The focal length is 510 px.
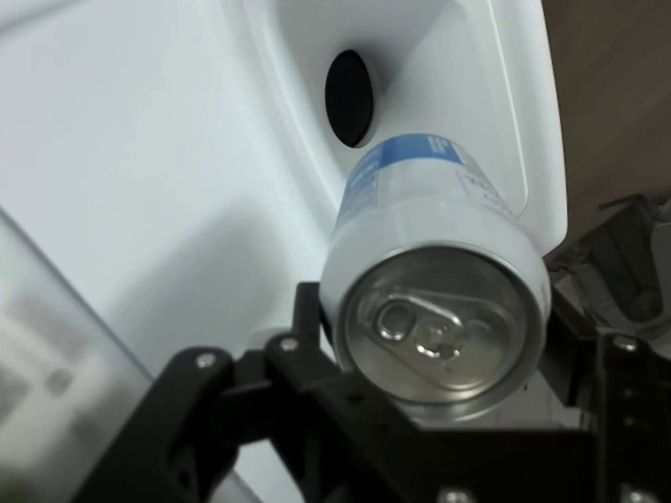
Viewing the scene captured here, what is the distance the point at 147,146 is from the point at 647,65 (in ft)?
5.84

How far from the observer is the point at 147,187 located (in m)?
0.24

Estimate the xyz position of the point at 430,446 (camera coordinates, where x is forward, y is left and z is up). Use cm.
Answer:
(7.9, -1.5, -3.0)

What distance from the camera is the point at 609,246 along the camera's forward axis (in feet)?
6.47

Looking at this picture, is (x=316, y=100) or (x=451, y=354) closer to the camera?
(x=451, y=354)

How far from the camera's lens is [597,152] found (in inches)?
72.43

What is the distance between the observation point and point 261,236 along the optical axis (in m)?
0.31

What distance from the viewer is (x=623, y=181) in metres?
1.89

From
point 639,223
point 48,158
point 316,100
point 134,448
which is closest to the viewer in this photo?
point 134,448

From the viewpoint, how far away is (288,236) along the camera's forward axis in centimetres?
32.6

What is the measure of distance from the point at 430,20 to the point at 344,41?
65 mm

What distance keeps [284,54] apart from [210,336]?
16.4cm

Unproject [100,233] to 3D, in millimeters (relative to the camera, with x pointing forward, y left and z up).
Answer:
(219, 101, 8)

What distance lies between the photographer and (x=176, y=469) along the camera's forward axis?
0.09m

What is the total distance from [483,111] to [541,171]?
52 mm

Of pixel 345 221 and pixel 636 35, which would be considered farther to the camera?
pixel 636 35

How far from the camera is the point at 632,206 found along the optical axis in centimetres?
189.1

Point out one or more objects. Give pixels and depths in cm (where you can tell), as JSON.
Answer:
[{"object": "clear door bin", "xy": [0, 335]}, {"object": "can", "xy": [426, 192], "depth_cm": 15.3}]
